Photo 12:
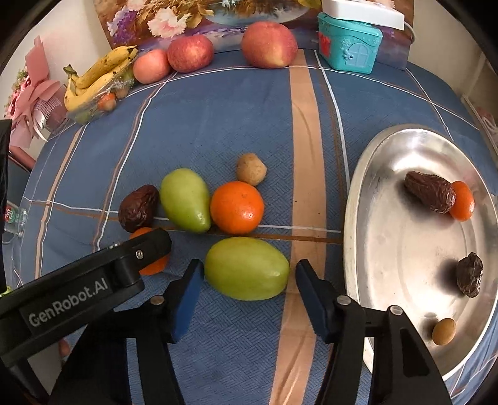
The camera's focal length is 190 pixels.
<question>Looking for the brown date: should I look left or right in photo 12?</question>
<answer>left</answer>
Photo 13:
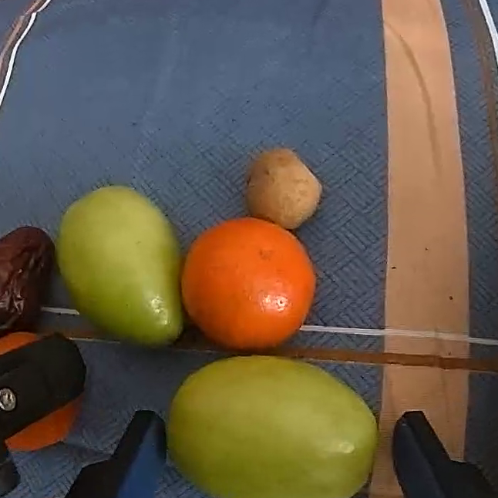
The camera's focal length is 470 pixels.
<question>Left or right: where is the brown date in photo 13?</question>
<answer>left</answer>
